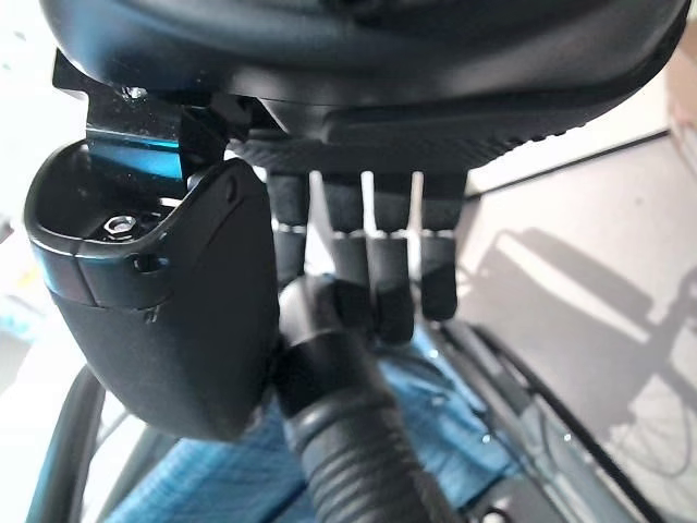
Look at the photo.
Depth ordering question: the spot at 273,276 in front of the spot at 440,275 relative to the camera? Answer in JSON.
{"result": true}
Measure the spot at 377,434 to the spot at 448,153, straight line. (in inches) Answer in JSON.
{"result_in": 2.7}
Along the viewing direction, how far away is the spot at 448,153 in inches? Answer in JSON.
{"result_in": 3.1}
